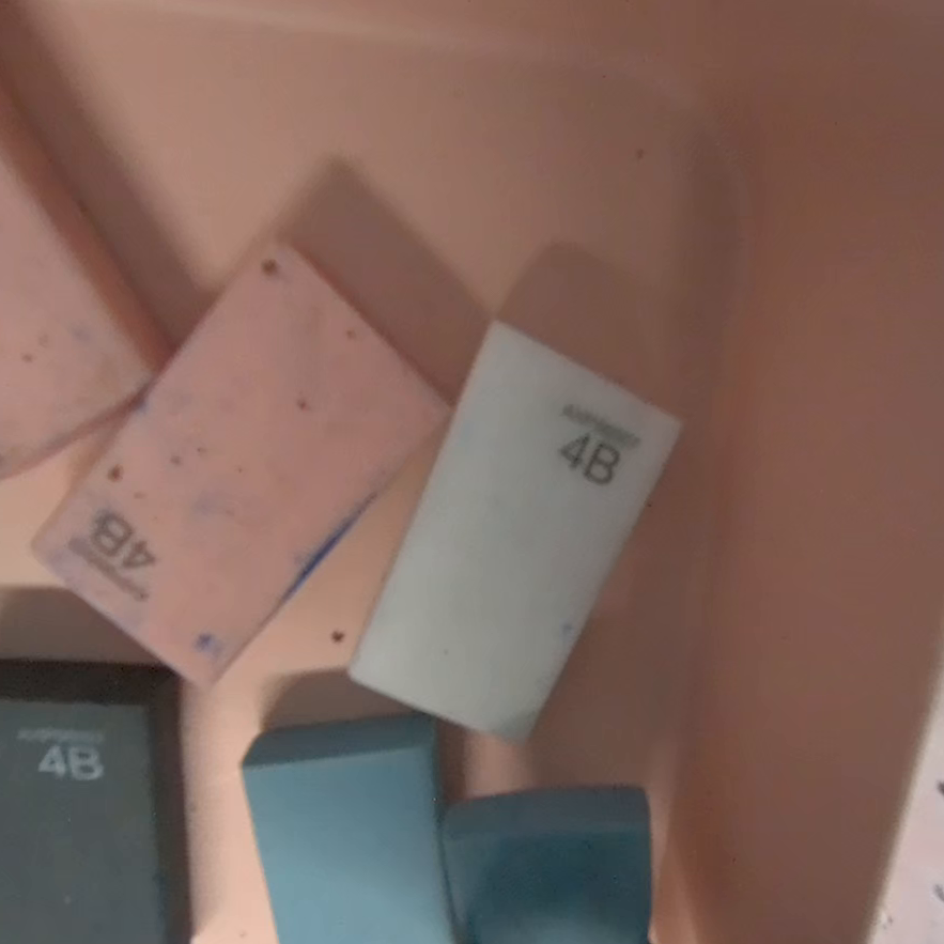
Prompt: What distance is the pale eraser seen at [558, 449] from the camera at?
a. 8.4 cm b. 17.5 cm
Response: a.

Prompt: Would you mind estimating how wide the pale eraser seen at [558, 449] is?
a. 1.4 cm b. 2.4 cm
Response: b.

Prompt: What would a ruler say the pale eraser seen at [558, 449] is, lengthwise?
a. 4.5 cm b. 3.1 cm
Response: a.

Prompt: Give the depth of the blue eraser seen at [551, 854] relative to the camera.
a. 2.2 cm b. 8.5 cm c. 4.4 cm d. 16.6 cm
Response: b.

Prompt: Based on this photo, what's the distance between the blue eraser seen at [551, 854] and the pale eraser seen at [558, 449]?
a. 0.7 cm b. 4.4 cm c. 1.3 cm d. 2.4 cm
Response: b.

